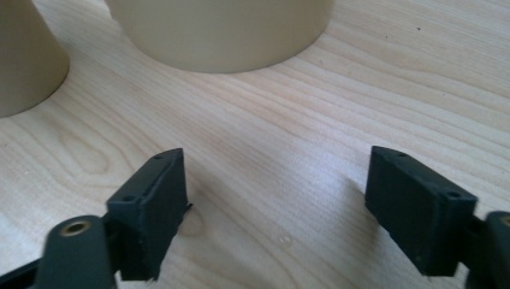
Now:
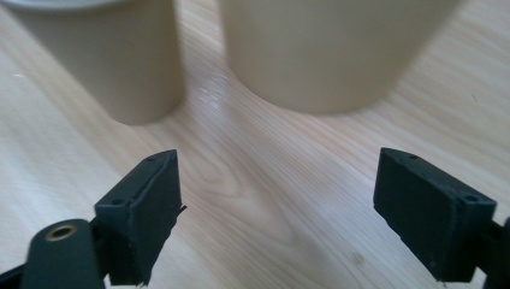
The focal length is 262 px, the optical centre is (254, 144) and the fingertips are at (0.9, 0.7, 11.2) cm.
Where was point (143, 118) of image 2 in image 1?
[12, 108]
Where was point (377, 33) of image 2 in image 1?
out of view
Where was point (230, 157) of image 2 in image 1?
[121, 138]
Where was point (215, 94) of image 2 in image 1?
[105, 66]
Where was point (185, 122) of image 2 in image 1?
[66, 105]
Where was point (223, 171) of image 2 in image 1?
[110, 157]
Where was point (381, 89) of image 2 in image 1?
[309, 34]
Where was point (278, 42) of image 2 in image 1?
out of view
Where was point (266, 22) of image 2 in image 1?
out of view
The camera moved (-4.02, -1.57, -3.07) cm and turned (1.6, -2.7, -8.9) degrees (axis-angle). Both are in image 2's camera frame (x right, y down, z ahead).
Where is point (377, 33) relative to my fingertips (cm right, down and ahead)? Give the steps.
Match in image 1: out of view, so can't triangulate
Estimated depth ≈ 11.9 cm
Right of the camera = (x - centre x) × depth / focal length = (377 - 254) × 11.9 / 262 = 5.6 cm
Down from the camera = (y - centre y) × depth / focal length = (33 - 144) × 11.9 / 262 = -5.0 cm
Offset = (right, down, depth) - fingertips = (5.6, -5.0, 11.9) - (0.9, 0.7, 11.2) = (4.7, -5.7, 0.7) cm
Would the fingertips close on that exact spot? no
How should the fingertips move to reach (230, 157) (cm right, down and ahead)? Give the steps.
Match in image 1: (121, 138)
Lens distortion: small
With the camera's turn undone = (121, 138) rotated by (-1.6, 2.7, 8.9) degrees = (138, 126)
Parallax in x = 138 - 230 = -92 px
Pixels from centre = 138 - 254 = -116 px
Depth = (focal length × move right - pixels from centre × move ahead) / parallax = (262 × (-4.02) - (-116) × (-3.07)) / (-92) = (-1053.24 - 356.12) / (-92) = -1409.36 / (-92) = 15.3 cm
Right of the camera = (x - centre x) × depth / focal length = (230 - 254) × 15.3 / 262 = -1.4 cm
Down from the camera = (y - centre y) × depth / focal length = (157 - 144) × 15.3 / 262 = 0.8 cm
Offset = (right, down, depth) - fingertips = (-1.4, 0.8, 15.3) - (0.9, 0.7, 11.2) = (-2.3, 0.1, 4.1) cm
Would the fingertips close on that exact spot? no
